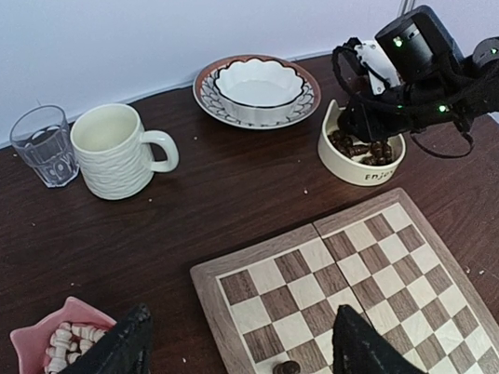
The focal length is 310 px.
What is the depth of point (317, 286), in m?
0.291
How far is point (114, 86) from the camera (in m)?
0.516
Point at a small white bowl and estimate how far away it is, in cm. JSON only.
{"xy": [260, 90], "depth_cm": 51.8}
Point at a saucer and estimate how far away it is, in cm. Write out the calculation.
Location: (208, 97)
Edges: (193, 92), (320, 92)
Size in the image = 320 - 193 = 127 px
Actual size ~ 20.5 cm
Distance = focal length * actual size / size in the image = 310 * 20.5 / 127 = 50.0 cm
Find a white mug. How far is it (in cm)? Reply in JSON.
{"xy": [118, 171], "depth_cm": 35.0}
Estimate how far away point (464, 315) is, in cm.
25.6
